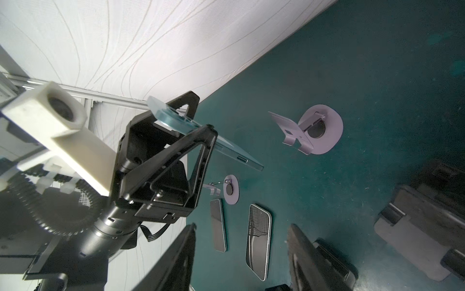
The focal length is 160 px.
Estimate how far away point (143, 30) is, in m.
0.360
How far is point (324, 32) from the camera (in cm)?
31.4
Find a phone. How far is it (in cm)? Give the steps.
Pixel: (259, 229)
Edges: (256, 274), (261, 208)
Size in the image = sqrt((261 - 256)**2 + (274 - 208)**2) = 66 px
True size ~ 15.3 cm
Distance from the camera = focal length * true size / size in the image = 160 * 15.3 / 66 = 37.1 cm
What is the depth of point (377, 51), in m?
0.246
